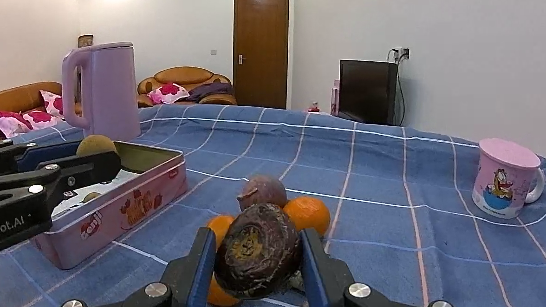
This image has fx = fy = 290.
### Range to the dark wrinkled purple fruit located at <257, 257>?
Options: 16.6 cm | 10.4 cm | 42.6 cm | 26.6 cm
10.4 cm

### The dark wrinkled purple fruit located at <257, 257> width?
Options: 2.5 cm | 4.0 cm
4.0 cm

